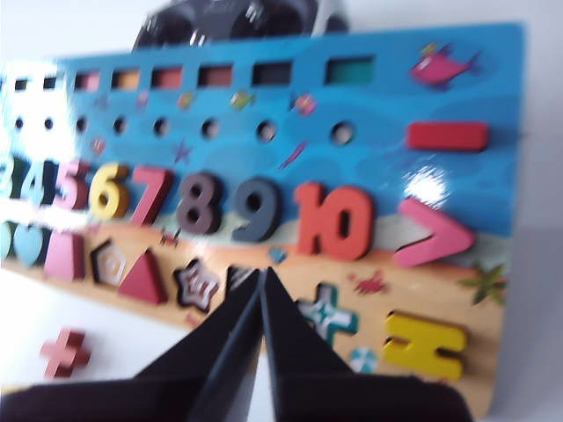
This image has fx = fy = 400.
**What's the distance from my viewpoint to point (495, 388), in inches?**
7.5 in

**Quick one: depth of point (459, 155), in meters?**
0.191 m

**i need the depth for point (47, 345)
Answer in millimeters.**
300 mm

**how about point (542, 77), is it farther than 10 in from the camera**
nope

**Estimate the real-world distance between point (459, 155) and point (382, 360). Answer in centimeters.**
10.8 cm

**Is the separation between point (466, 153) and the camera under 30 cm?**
yep

